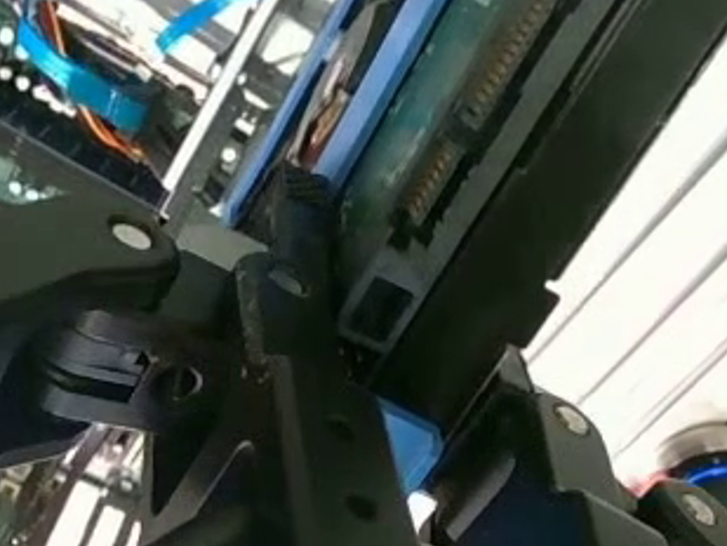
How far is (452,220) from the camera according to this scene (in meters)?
0.120

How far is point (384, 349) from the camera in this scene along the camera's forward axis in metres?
0.125

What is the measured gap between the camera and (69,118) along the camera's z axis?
1.418 feet

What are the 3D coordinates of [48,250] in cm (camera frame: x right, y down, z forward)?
(-3.4, -0.2, 9.8)

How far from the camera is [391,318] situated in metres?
0.124

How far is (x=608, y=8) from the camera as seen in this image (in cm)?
11.0

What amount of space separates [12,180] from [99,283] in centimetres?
39.2

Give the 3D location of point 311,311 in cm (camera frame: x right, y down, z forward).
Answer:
(-0.6, 0.5, 11.3)

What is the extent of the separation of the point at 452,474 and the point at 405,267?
1.19 inches

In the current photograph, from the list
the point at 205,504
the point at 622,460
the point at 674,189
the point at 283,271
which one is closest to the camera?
the point at 205,504

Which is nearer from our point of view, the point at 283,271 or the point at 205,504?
the point at 205,504

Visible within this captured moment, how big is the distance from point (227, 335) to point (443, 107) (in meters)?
0.040

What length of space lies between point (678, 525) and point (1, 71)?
1.277 feet

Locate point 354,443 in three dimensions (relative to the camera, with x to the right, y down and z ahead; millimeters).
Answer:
(-1, 16, 88)

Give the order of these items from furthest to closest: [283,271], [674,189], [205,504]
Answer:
[674,189], [283,271], [205,504]

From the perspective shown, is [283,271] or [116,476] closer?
[283,271]

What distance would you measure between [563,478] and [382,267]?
3.5cm

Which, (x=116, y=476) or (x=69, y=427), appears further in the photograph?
(x=116, y=476)

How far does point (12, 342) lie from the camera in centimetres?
9.4

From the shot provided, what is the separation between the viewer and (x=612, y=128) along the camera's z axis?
0.375 feet

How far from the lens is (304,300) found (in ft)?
0.377

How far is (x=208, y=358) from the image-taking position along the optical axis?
4.30 inches

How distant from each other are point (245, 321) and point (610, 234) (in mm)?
394
